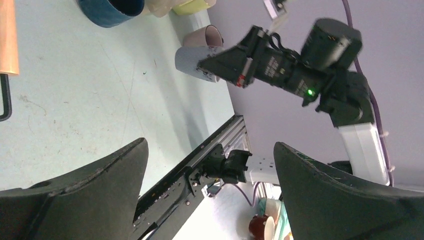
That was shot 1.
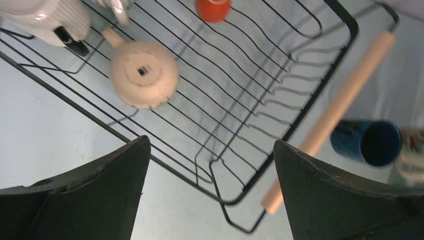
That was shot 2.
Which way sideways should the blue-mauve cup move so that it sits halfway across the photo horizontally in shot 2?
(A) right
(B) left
B
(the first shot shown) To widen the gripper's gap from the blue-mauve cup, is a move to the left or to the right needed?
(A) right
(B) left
A
